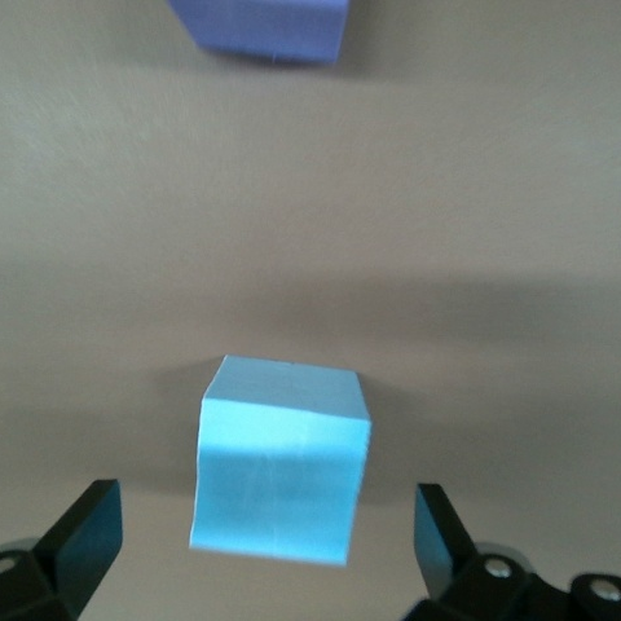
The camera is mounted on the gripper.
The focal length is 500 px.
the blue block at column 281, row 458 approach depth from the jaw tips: 0.5 in
